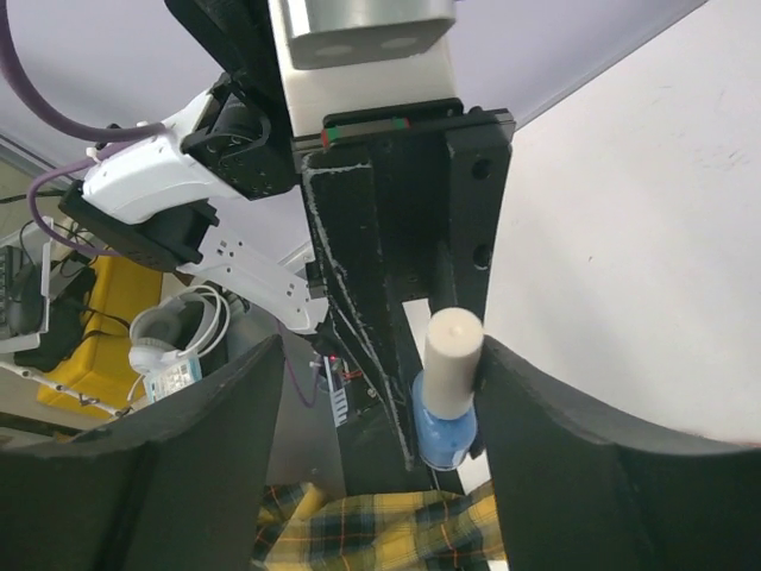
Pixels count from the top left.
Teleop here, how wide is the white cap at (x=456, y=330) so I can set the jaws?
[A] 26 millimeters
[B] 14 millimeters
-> [B]
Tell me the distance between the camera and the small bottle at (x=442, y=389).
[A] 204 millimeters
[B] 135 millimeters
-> [B]
